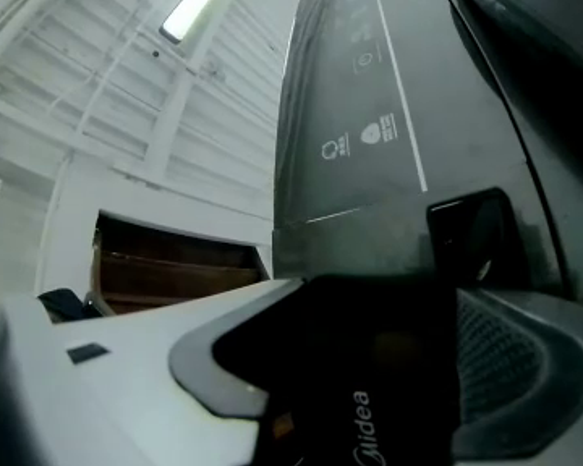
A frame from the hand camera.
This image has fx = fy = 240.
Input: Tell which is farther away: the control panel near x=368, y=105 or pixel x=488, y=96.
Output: The control panel near x=368, y=105
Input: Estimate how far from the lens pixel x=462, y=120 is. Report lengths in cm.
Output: Approx. 7.2 cm
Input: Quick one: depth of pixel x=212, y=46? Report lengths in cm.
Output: Approx. 216.7 cm
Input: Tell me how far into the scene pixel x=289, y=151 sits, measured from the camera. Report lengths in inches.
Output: Approx. 5.0 in
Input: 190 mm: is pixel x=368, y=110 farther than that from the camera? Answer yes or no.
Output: No
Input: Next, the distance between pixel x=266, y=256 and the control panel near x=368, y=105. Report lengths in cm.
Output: Approx. 217.7 cm
